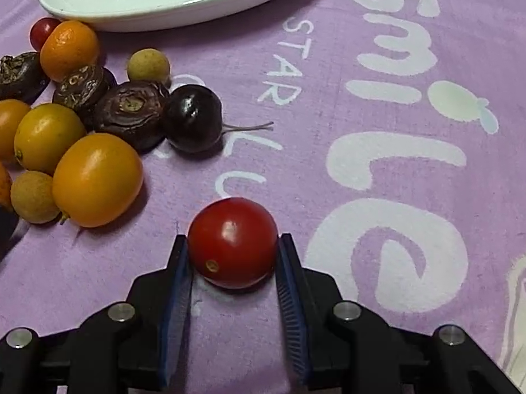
Q1. If this photo were printed on thin paper and viewed through the back against a light, would the dark passion fruit near (130, 111) appear to the left or right of the red tomato near (232, 238)?
A1. right

Q2. If the camera image were flipped horizontally, on which side of the red tomato near (232, 238) would the dark passion fruit near (130, 111) appear, right or left?
A2. right

Q3. To make 'the dark passion fruit near (130, 111) is ___ the camera than the red tomato near (232, 238)' true, which would you put in the blank, farther from or closer to?
A3. farther from

